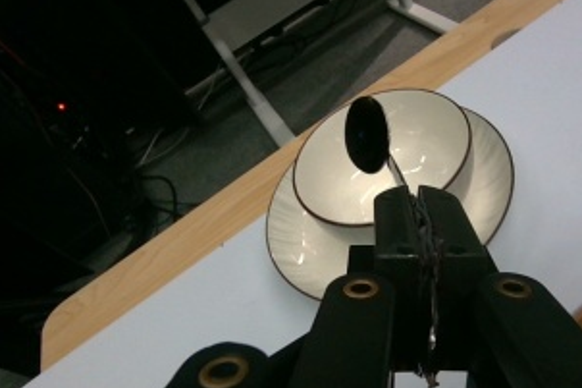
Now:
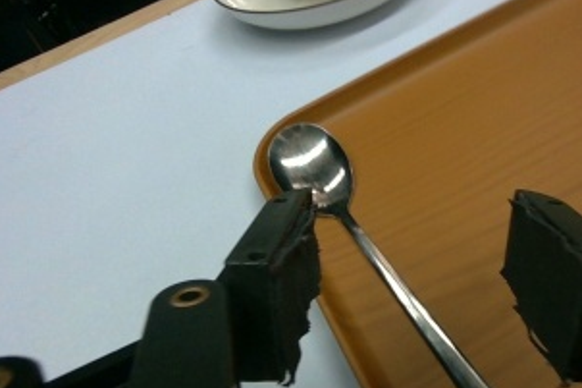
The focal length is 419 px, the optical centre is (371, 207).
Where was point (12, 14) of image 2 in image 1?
[53, 155]
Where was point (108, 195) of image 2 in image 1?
out of view
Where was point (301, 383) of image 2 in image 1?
out of view
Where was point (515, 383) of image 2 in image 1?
out of view
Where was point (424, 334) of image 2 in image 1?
out of view
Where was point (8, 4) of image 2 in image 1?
[49, 148]
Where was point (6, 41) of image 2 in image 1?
[49, 181]
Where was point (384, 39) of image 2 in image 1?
hidden
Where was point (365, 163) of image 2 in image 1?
out of view
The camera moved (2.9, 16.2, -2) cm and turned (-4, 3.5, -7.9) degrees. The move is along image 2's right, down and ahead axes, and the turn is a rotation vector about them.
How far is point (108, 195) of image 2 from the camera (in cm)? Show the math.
In image 1: out of view, so can't triangulate
Depth ≈ 24.3 cm
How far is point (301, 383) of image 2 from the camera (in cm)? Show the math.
In image 1: out of view, so can't triangulate
Depth ≈ 15.6 cm
